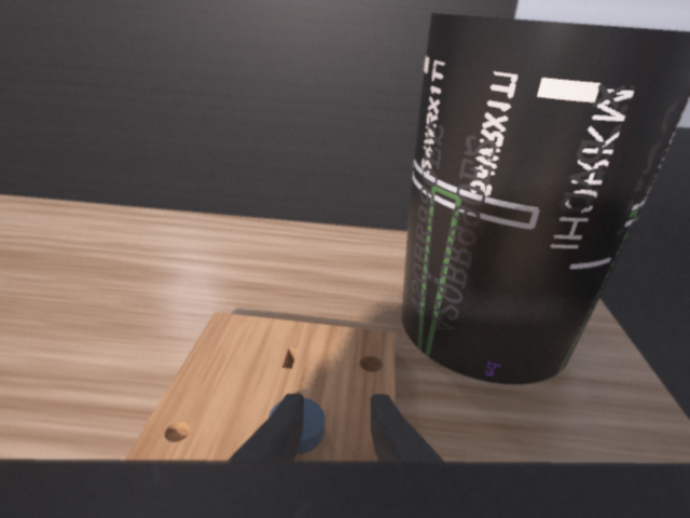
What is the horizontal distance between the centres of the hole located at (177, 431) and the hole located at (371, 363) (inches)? 3.0 in
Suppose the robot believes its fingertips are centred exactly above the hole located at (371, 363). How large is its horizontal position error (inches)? 1.8 in
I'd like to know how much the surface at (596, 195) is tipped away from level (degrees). 88 degrees
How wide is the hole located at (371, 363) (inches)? 0.4 in
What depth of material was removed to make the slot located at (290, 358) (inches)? 0.3 in
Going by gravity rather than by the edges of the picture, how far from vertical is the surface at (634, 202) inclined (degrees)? 2 degrees
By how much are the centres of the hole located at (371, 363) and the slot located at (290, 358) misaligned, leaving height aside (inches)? 1.3 in
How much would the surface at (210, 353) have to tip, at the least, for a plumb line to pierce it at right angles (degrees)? 0 degrees
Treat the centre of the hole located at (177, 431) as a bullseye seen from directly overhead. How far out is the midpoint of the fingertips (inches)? 2.1 in
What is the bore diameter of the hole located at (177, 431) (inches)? 0.3 in
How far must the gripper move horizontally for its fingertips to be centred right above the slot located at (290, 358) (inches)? 1.9 in
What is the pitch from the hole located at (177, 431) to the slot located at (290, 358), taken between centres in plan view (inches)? 2.0 in
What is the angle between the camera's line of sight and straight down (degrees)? 61 degrees
